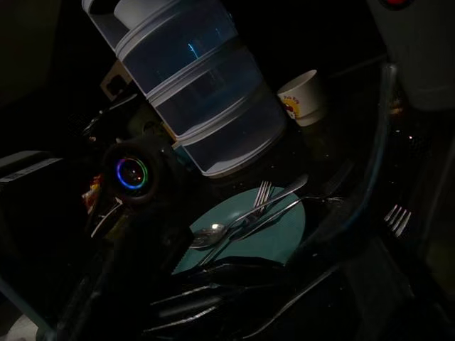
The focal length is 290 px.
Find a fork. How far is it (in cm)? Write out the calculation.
Location: (397, 218)
Endpoints: (389, 212), (406, 226)
Size in the image = √((406 − 389)² + (226 − 212)²) = 22 px
Physical size ≈ 2.0 cm
Distance from the camera = focal length × physical size ÷ size in the image = 290 × 2.0 ÷ 22 = 26.4 cm
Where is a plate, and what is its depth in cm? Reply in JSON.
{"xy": [275, 243], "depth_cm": 31.5}
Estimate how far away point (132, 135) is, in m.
0.785
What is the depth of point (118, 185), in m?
0.632
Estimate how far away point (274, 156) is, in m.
0.538
